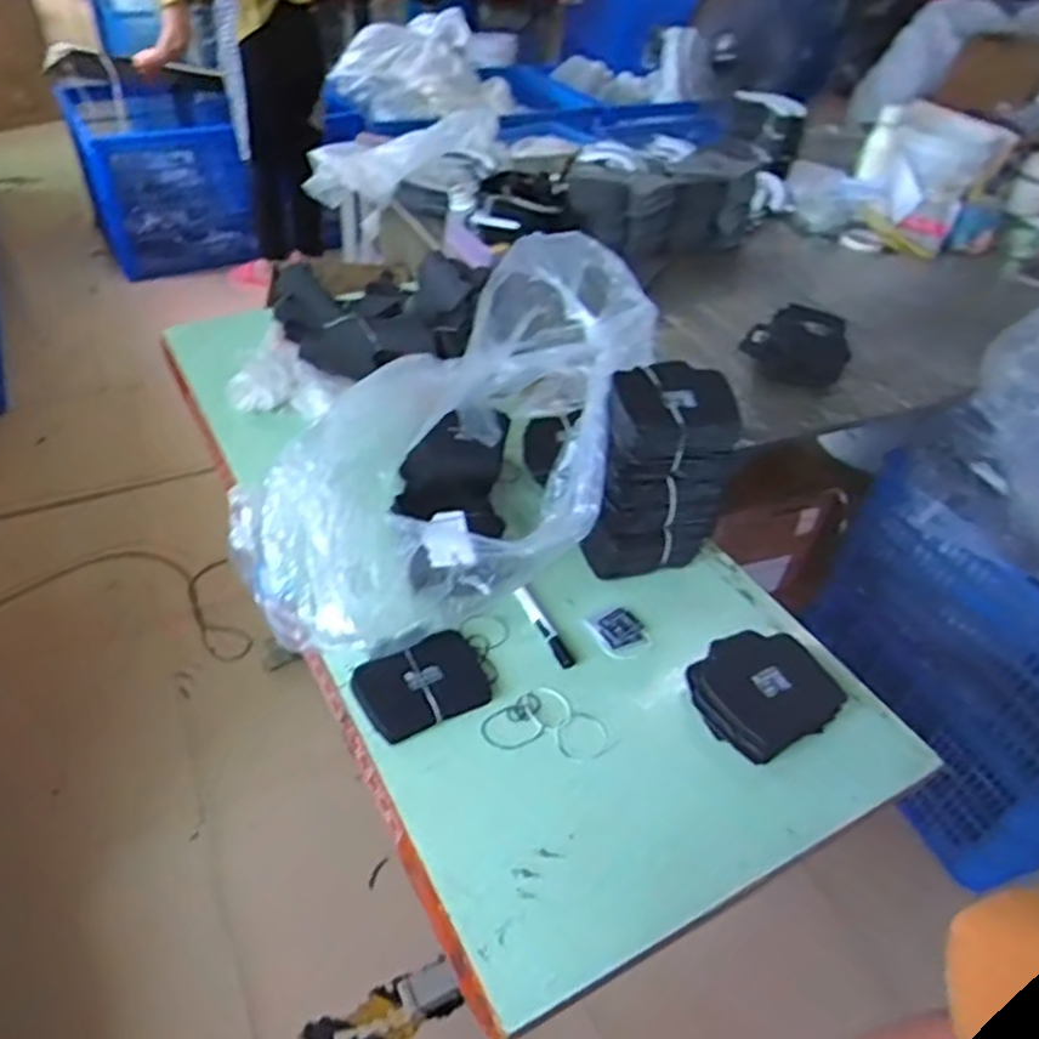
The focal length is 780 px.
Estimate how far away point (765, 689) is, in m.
0.818
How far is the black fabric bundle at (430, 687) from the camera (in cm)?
82.8
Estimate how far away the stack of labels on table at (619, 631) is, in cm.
89.8
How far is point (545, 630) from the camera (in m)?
0.893
